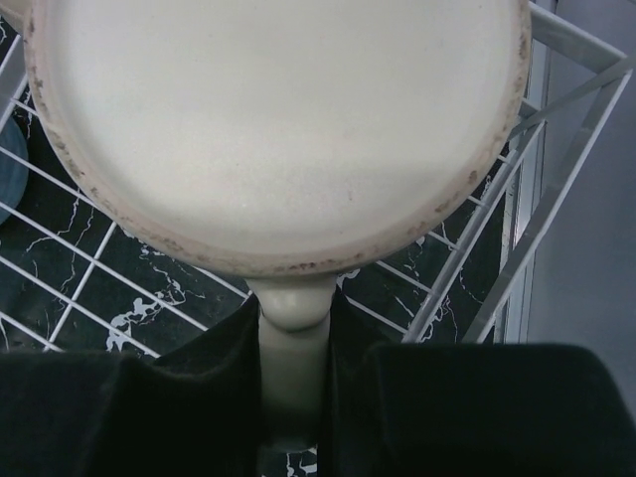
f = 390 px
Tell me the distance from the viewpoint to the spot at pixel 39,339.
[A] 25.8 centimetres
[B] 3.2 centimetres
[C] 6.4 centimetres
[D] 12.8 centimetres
A
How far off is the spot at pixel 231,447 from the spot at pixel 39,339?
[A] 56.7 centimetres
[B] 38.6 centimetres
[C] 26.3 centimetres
C
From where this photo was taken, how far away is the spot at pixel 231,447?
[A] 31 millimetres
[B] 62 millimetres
B
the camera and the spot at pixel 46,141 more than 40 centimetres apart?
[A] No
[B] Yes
A
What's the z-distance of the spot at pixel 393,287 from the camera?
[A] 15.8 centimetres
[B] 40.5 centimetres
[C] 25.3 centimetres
C
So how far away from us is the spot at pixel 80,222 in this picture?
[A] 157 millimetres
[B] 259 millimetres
B
